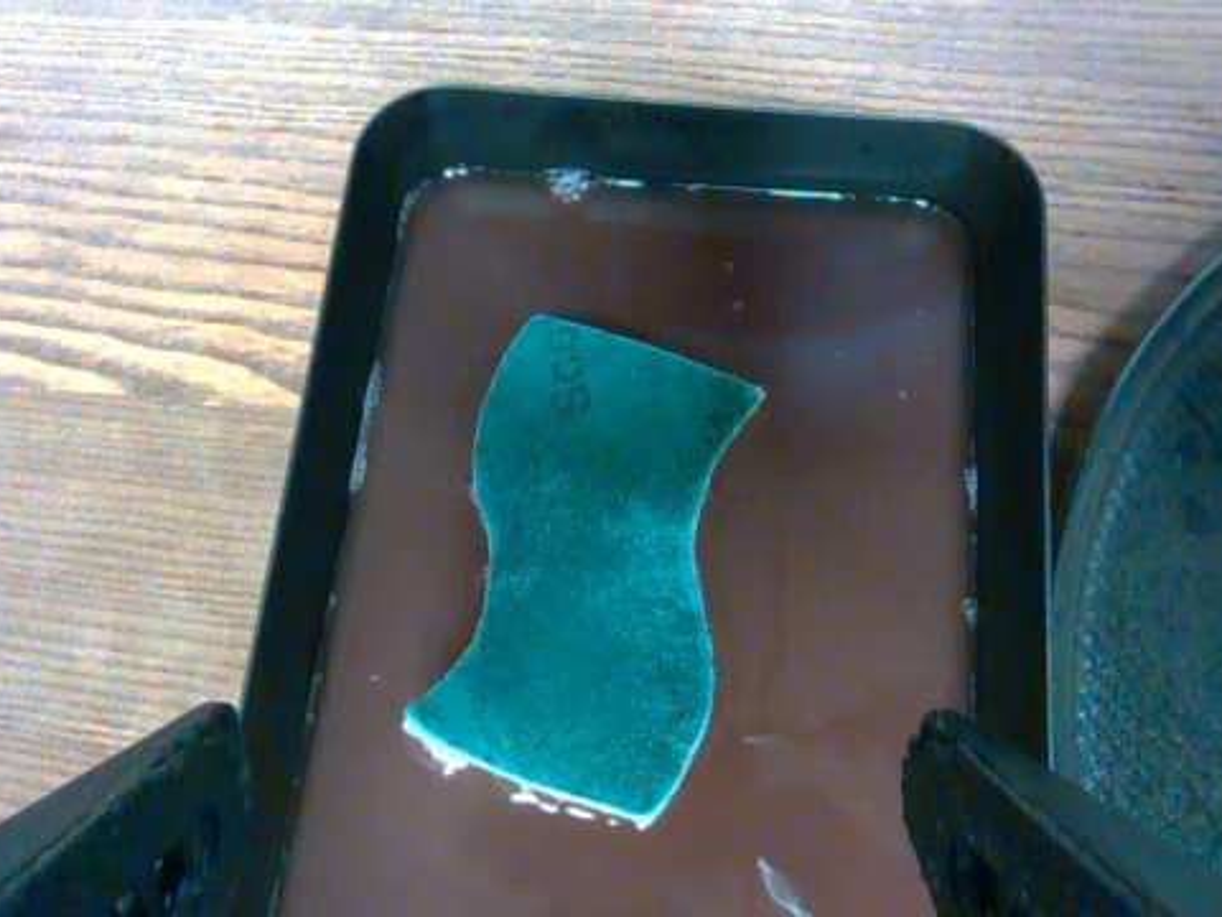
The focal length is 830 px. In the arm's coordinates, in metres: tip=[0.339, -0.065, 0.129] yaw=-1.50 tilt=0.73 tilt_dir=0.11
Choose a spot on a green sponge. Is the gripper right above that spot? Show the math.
Green sponge: at (566, 704)
Going straight down, the gripper lands at: (586, 722)
Error right in the image ≈ -0.006 m
Error up in the image ≈ 0.004 m
Image right, in the arm's axes = (cos(yaw), sin(yaw)) = (cos(-1.50), sin(-1.50)) = (0.071, -0.997)
Image up, in the arm's axes = (-sin(yaw), cos(yaw)) = (0.997, 0.071)
Move = error right · image right + error up · image up = -0.006 · (0.071, -0.997) + 0.004 · (0.997, 0.071) = (0.004, 0.006) m
New position = tip + move = (0.339, -0.065) + (0.004, 0.006) = (0.343, -0.059) m
Distance to move = √(0.004² + 0.006²) = 0.007 m
Lined up (within 0.02 m)? 0.007 < 0.02, so yes
